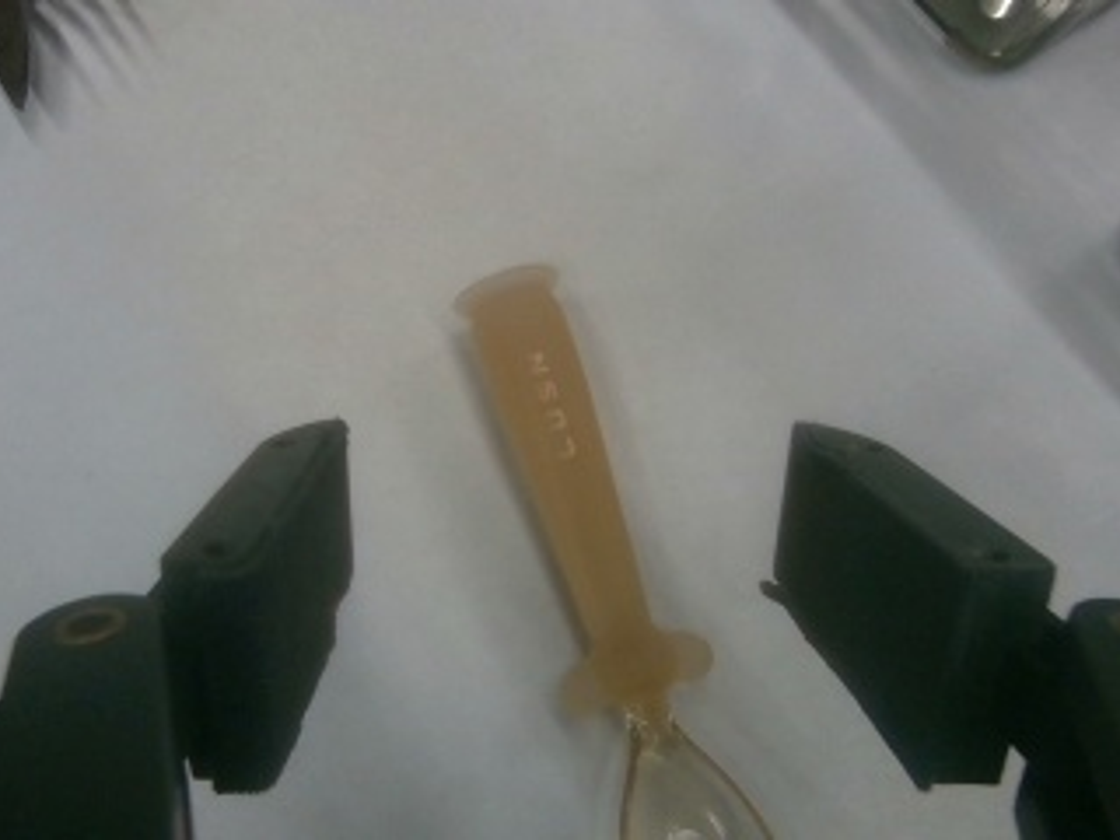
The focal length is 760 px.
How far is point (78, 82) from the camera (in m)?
0.172
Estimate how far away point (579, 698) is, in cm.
13.7
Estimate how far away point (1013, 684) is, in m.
0.065
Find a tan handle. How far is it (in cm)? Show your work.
Pixel: (642, 656)
Edges: (523, 267), (647, 705)
Size in the image = sqrt((647 - 523)**2 + (705 - 267)**2) = 455 px
Real size ~ 8.6 cm
Distance from the camera = focal length * real size / size in the image = 760 * 8.6 / 455 = 14.4 cm
